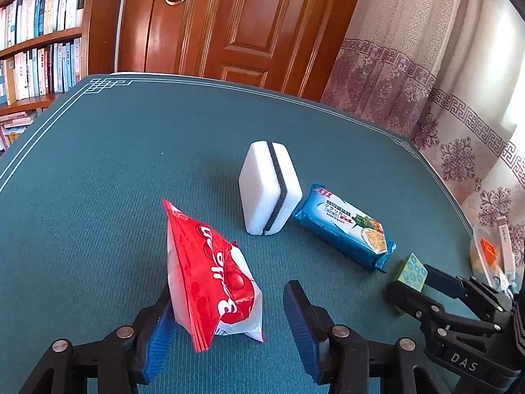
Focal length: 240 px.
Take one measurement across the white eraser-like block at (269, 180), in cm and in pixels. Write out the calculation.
Actual size ≈ 7.0 cm
Endpoints: (263, 141), (277, 232)
Size in pixels = √((277 - 263)² + (232 - 141)²) = 92 px
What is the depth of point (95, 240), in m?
0.14
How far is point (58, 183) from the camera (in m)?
0.16
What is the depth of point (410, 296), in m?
0.13
